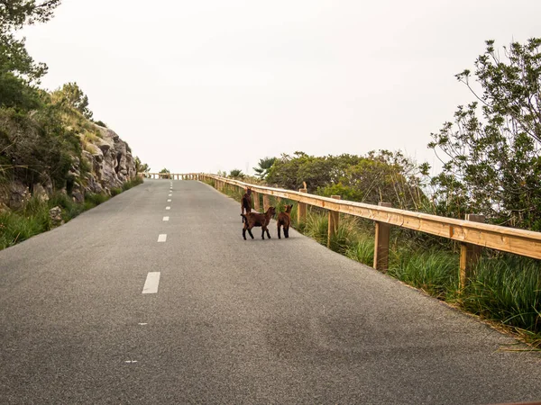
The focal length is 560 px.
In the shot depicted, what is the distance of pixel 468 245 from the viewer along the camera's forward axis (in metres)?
6.89

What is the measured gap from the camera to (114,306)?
6.61 m

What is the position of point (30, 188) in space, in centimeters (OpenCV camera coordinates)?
(-837, -49, 1955)

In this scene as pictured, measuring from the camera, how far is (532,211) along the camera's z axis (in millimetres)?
9703

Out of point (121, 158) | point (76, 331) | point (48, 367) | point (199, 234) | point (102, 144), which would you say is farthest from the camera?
point (121, 158)

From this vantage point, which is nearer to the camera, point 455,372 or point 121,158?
point 455,372

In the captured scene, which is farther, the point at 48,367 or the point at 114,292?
the point at 114,292

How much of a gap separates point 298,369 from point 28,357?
232 cm

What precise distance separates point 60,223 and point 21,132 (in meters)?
4.17

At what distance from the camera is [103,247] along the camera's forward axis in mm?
11695

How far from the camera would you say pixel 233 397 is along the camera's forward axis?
3904mm

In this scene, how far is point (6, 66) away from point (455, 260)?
23633mm

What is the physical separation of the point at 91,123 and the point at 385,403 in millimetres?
48527

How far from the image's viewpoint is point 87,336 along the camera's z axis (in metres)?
5.43

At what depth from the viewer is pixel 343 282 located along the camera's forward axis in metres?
8.02

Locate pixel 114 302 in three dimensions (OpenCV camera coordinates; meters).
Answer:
(-1.88, 1.22, 6.80)

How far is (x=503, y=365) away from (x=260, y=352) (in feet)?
6.58

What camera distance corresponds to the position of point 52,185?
21.7 meters

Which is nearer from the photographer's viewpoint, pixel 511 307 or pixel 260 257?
pixel 511 307

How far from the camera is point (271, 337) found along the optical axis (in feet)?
17.4

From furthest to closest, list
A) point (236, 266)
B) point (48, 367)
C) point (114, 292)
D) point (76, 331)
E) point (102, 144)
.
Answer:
point (102, 144) > point (236, 266) > point (114, 292) > point (76, 331) > point (48, 367)

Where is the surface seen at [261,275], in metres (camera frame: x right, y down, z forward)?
(-0.14, 1.11, 8.52)

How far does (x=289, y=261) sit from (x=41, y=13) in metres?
17.9
